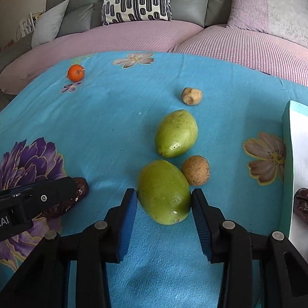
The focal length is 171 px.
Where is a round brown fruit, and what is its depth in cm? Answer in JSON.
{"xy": [195, 170], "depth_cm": 13.0}
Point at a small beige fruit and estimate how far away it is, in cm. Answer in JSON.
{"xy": [191, 95], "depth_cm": 19.8}
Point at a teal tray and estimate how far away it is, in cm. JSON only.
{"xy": [290, 153], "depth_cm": 12.0}
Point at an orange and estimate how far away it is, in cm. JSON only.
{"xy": [76, 73], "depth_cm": 27.6}
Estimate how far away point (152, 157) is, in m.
0.163
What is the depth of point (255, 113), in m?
0.192
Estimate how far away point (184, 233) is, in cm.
11.6
